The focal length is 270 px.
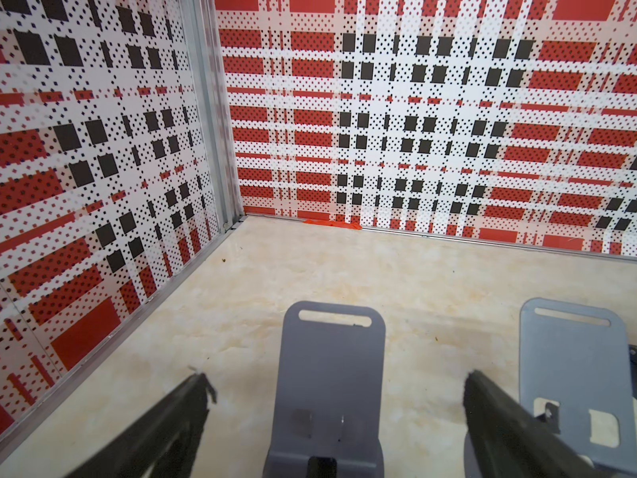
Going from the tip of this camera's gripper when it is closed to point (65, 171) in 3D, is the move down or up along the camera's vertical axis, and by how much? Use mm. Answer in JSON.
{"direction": "up", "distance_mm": 113}

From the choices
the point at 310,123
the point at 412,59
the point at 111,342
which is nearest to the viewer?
the point at 111,342

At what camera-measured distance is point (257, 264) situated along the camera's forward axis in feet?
1.289

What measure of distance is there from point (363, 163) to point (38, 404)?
49.8cm

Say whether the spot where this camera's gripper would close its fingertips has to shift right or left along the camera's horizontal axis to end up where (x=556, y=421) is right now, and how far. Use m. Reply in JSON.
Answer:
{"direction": "right", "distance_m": 0.129}

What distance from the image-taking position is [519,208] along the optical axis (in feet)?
1.541

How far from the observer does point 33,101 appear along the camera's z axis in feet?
0.830

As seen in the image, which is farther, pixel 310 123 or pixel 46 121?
pixel 310 123

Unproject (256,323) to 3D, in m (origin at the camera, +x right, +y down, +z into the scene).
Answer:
(-0.067, 0.086, 0.302)

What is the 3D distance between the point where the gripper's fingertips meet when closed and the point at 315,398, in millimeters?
67

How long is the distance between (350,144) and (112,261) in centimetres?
38.1

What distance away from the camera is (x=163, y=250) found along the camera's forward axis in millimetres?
423

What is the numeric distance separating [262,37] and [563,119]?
0.486m

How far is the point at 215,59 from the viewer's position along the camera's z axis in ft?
1.440

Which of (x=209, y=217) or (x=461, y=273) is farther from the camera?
(x=209, y=217)

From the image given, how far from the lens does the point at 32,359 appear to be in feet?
0.907

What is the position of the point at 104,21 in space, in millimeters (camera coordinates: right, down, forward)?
(-228, -217, 301)

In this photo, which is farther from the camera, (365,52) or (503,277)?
(365,52)

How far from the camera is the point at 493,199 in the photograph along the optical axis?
0.473 metres

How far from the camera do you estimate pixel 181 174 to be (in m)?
0.441

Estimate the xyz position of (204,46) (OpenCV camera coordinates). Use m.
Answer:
(-0.172, -0.273, 0.416)

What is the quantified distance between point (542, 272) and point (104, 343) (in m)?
0.592

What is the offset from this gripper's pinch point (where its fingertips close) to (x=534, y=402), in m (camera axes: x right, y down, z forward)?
(0.119, 0.039, 0.054)

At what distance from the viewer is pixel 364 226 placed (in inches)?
21.43

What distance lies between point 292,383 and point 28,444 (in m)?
0.211

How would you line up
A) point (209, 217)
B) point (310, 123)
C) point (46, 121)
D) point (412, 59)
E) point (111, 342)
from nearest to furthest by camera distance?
point (46, 121) → point (111, 342) → point (412, 59) → point (310, 123) → point (209, 217)

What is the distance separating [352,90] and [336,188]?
162mm
